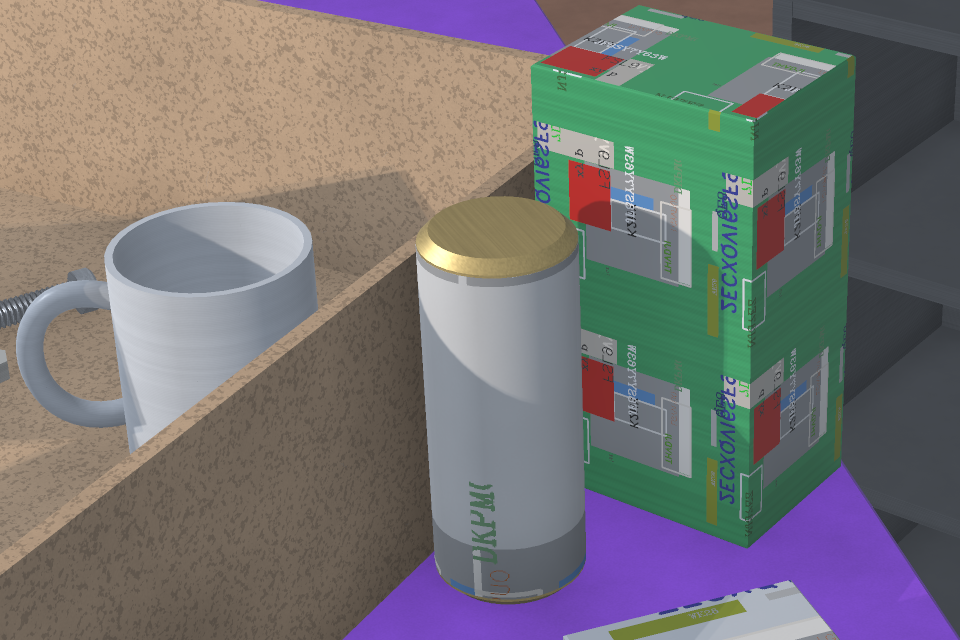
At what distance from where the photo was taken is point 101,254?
1.062 meters

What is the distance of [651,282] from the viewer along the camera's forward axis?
0.822m

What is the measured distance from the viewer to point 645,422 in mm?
851

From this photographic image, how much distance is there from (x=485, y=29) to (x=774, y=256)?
508 mm

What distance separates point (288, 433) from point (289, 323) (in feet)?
0.373

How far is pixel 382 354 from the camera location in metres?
0.791

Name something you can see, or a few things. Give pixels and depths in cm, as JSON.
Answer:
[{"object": "box", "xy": [704, 260], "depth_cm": 80.3}, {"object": "mug", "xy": [179, 327], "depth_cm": 84.5}]

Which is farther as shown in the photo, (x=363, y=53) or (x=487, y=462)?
(x=363, y=53)

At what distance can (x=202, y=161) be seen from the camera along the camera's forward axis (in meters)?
1.052

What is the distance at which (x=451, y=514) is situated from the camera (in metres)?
0.810

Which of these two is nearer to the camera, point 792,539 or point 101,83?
point 792,539

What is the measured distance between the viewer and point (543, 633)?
0.808 metres

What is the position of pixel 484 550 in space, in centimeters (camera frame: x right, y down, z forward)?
(0.2, 7.8, 80.9)

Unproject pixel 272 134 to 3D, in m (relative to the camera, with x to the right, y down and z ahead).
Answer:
(-0.089, -0.079, 1.023)

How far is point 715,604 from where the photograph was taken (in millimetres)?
773

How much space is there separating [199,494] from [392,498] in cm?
11.7
